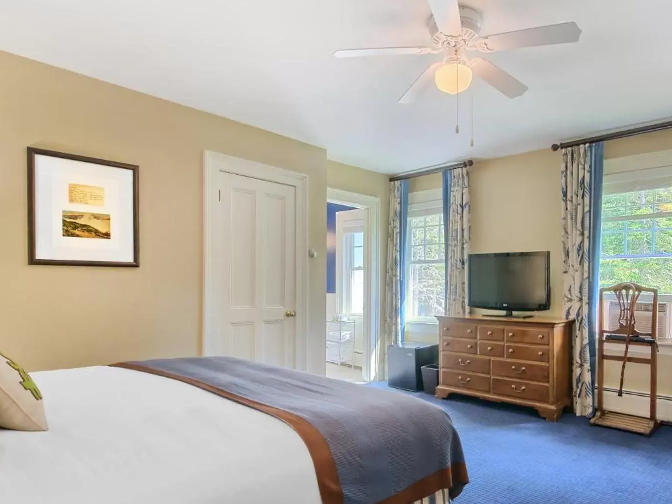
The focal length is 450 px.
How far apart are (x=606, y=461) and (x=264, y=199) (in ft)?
11.2

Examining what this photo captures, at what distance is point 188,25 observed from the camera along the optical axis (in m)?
2.61

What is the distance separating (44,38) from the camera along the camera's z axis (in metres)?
2.87

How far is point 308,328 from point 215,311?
38.0 inches

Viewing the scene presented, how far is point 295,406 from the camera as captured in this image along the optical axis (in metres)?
1.67

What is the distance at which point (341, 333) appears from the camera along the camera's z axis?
645 centimetres

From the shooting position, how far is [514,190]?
183 inches

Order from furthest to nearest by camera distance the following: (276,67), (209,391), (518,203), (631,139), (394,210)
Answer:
(394,210)
(518,203)
(631,139)
(276,67)
(209,391)

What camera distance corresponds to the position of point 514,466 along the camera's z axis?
279cm

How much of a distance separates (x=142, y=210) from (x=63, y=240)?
0.53 meters

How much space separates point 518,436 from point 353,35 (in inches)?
121

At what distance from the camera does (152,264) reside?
11.6ft

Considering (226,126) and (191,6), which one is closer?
(191,6)

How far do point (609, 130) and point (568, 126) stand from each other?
41 cm

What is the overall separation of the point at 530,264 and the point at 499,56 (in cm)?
223

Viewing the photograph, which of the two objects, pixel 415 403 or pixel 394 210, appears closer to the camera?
pixel 415 403

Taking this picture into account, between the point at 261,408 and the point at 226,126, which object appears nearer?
the point at 261,408

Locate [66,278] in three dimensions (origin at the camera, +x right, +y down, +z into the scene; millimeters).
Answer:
(-1694, 186, 3165)

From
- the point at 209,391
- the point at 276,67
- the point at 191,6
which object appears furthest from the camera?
the point at 276,67

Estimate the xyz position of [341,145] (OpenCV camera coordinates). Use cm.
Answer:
(8, -103, 459)

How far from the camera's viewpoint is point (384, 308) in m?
5.63

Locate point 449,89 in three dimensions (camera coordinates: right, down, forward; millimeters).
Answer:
(602, -841, 2374)

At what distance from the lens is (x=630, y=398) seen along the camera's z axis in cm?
372
